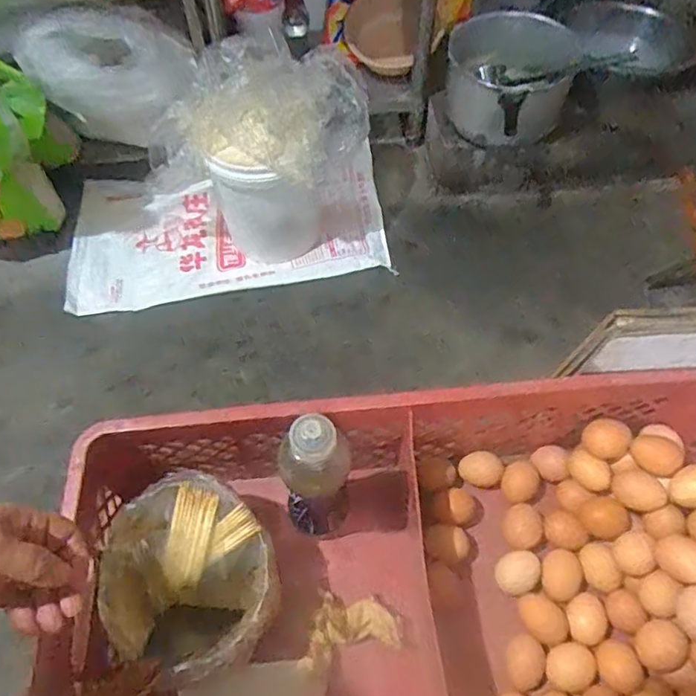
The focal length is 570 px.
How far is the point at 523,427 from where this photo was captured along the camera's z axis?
646 mm

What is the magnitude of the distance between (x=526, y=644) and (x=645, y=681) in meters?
0.110

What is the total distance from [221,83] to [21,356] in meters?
0.842

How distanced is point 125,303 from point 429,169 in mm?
991

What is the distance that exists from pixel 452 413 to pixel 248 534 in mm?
236

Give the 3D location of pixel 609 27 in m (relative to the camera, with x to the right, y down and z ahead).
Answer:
(0.947, -1.163, 2.061)

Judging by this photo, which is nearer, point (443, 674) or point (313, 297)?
point (443, 674)

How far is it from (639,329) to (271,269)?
118.4 cm

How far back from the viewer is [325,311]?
60.98 inches

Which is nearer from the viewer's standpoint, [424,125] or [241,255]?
[241,255]

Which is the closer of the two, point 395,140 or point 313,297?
point 313,297

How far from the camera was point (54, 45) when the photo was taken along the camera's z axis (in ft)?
4.098

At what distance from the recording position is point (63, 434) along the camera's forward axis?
1377 millimetres

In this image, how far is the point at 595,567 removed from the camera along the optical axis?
2.039 ft

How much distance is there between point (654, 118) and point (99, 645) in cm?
179.3

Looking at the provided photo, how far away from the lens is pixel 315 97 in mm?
1366

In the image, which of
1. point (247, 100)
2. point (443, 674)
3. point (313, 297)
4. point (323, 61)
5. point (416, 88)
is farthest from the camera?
point (416, 88)

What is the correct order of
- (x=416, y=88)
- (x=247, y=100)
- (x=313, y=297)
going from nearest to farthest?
(x=247, y=100) < (x=313, y=297) < (x=416, y=88)

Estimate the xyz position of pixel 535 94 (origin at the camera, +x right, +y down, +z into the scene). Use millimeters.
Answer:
(474, -640, 1437)

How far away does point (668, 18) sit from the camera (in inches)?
80.22

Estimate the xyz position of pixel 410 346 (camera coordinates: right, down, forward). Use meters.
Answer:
(0.178, -0.006, 1.621)

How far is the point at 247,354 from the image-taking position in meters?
1.523

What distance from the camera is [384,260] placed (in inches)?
63.05
